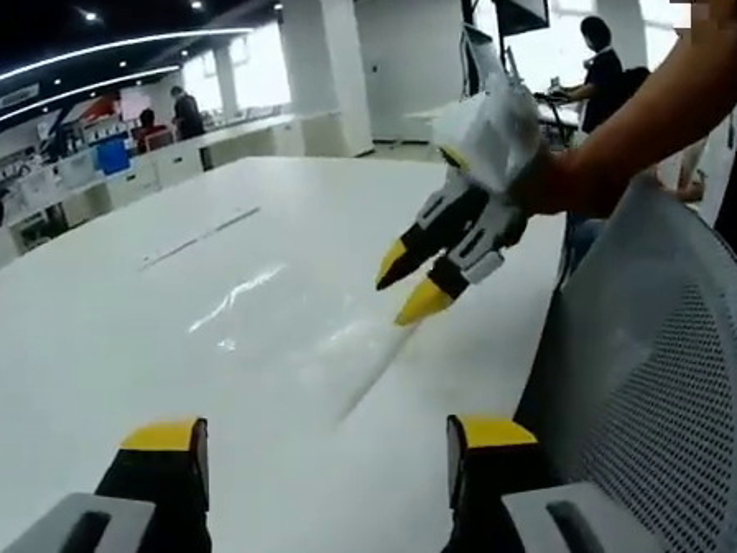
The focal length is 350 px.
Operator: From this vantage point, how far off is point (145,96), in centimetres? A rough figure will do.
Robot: 428 cm
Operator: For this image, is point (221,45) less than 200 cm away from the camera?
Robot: nope
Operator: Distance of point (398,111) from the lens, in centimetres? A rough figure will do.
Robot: 463 cm
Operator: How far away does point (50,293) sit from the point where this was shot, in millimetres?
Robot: 457 mm
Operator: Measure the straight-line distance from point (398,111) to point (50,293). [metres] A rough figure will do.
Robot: 4.94 m
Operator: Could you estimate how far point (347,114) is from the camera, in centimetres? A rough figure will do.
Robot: 401 cm
